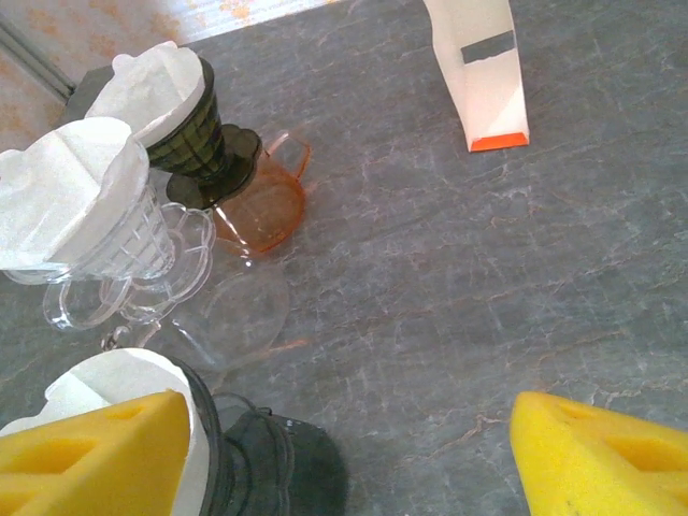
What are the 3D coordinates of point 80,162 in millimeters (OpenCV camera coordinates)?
(-151, -52, 235)

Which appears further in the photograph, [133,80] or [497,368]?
[133,80]

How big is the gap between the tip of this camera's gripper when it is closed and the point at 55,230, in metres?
0.198

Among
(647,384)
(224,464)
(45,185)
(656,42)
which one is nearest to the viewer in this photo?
(224,464)

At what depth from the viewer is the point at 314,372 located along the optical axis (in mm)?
348

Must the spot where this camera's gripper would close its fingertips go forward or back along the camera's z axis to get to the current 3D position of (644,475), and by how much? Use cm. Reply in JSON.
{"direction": "back", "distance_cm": 3.4}

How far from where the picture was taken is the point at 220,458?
0.559 ft

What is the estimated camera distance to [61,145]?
0.253 meters

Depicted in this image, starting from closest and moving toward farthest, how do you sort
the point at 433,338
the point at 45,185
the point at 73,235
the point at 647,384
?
the point at 73,235, the point at 45,185, the point at 647,384, the point at 433,338

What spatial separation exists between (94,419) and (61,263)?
17.2 cm

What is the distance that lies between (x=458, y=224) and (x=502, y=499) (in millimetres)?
210

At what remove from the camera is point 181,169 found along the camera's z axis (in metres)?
0.313

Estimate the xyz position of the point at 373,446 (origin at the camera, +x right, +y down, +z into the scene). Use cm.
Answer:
(1.8, 14.0, 30.5)

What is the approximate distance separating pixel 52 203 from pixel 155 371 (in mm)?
114

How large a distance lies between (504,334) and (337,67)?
1.308 ft

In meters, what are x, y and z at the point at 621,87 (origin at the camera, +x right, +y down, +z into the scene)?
(0.250, -0.153, 0.380)

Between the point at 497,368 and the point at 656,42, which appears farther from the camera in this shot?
the point at 656,42

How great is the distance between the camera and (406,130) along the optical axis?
1.456 ft

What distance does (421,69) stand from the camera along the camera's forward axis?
19.02 inches

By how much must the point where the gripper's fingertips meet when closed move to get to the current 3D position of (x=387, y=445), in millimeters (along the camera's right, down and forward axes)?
(28, 103, 209)

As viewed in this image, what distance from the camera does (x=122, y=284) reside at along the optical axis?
269 mm

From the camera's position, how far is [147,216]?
24.6 centimetres

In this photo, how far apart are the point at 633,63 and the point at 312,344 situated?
393 millimetres

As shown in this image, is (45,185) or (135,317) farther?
(135,317)

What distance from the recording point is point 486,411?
29.1 cm

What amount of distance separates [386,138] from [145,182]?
27.3 centimetres

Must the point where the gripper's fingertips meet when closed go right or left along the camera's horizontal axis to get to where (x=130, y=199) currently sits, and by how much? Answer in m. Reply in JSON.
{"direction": "left", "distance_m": 0.120}
